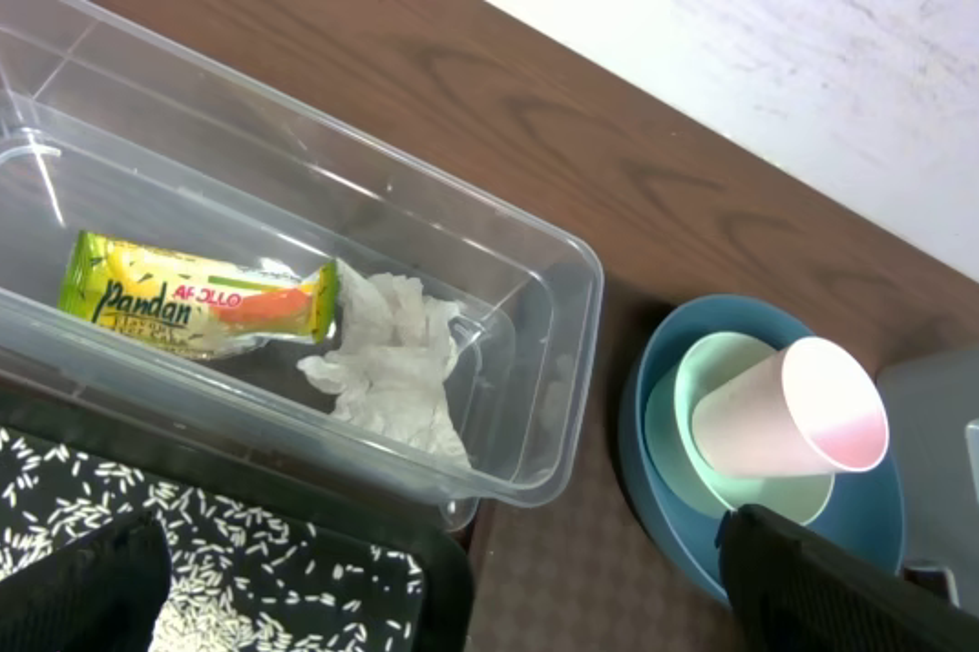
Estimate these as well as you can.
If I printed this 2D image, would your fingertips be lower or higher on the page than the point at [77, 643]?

higher

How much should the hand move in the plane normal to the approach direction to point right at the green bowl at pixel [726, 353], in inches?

7 in to the right / 4 in down

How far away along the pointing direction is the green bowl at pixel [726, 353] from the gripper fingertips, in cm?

26 cm

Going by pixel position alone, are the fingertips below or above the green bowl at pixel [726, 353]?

below

